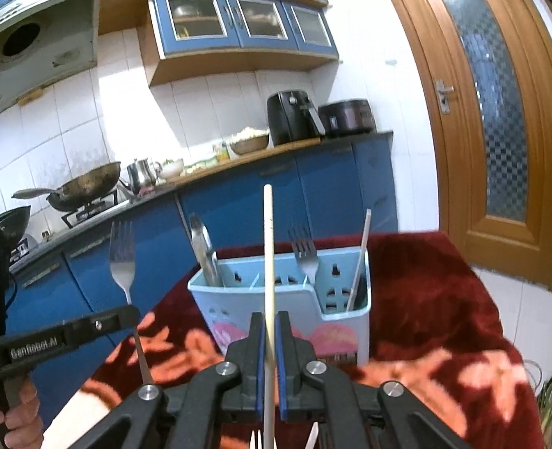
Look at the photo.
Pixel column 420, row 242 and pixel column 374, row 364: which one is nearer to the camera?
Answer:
pixel column 374, row 364
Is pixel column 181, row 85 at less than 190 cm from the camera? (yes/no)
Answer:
yes
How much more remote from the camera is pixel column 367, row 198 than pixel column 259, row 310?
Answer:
103 cm
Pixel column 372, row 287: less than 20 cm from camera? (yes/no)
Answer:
no
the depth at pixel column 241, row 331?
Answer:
25 cm
